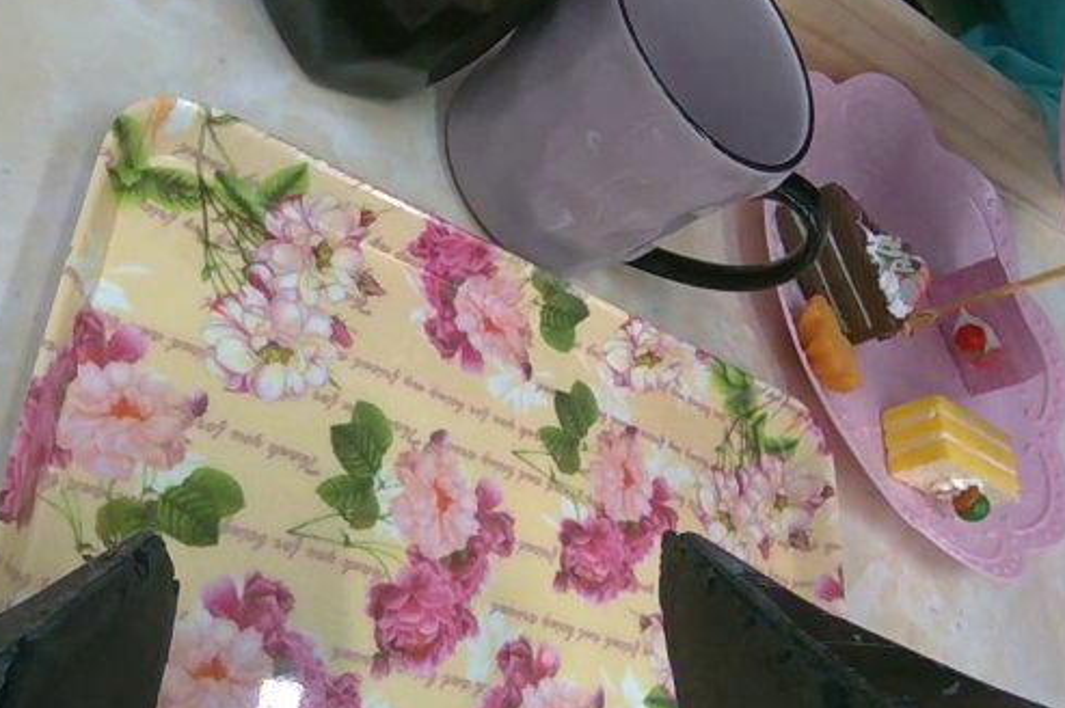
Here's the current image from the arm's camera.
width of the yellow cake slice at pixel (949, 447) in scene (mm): 40
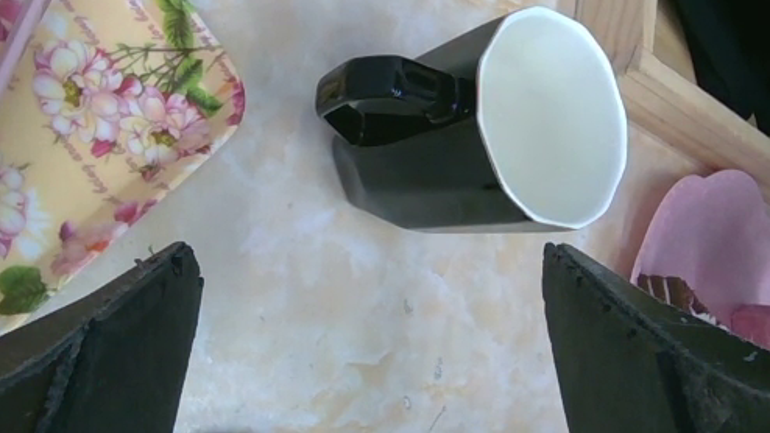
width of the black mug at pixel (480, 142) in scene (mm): 72
